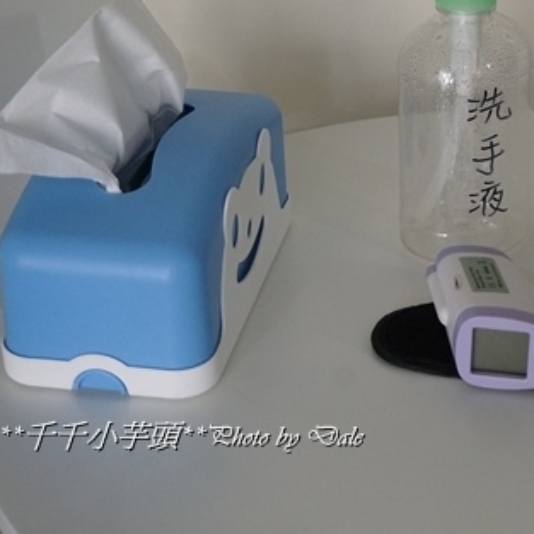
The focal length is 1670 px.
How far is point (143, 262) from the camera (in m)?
0.94
